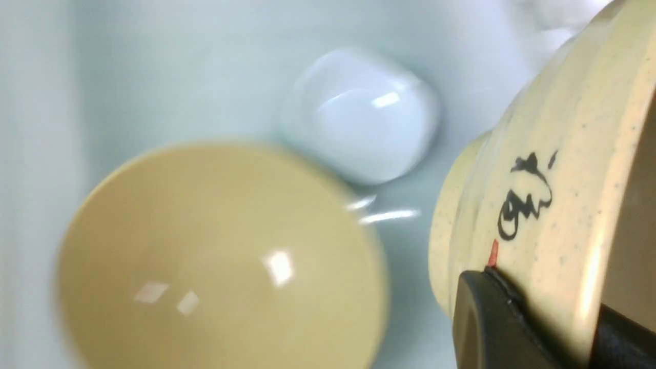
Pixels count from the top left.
Q: Give the pixel coordinates of the small white dish.
A: (359, 113)
Q: Given 0.06 meters, is the spot at (528, 223) nearer the camera than that? Answer yes or no.
A: no
